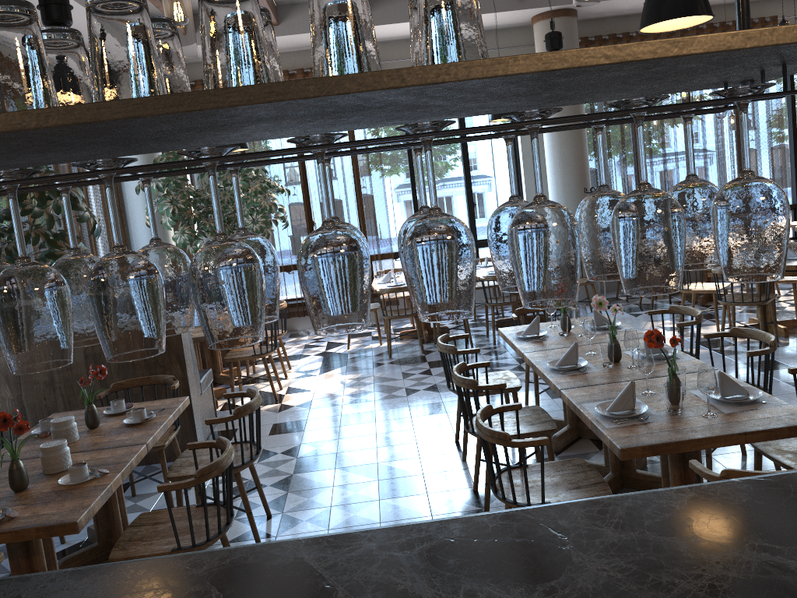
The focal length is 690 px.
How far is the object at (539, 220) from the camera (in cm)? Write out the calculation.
Edges: (531, 111), (549, 308)
True size ≈ 22.2 cm
Size in the image = √((549 - 531)² + (308 - 111)²) = 198 px
Distance from the camera = focal length × true size / size in the image = 690 × 22.2 / 198 = 77.4 cm
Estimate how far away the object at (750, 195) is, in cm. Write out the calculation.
Edges: (738, 87), (757, 283)
True size ≈ 22.3 cm
Size in the image = √((757 - 738)² + (283 - 87)²) = 197 px
Distance from the camera = focal length × true size / size in the image = 690 × 22.3 / 197 = 78.1 cm
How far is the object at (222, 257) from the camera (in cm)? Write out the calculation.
Edges: (214, 147), (232, 348)
True size ≈ 22.2 cm
Size in the image = √((232 - 214)² + (348 - 147)²) = 202 px
Distance from the camera = focal length × true size / size in the image = 690 × 22.2 / 202 = 75.8 cm
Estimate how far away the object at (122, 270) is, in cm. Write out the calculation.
Edges: (105, 159), (135, 361)
True size ≈ 22.3 cm
Size in the image = √((135 - 105)² + (361 - 159)²) = 204 px
Distance from the camera = focal length × true size / size in the image = 690 × 22.3 / 204 = 75.4 cm
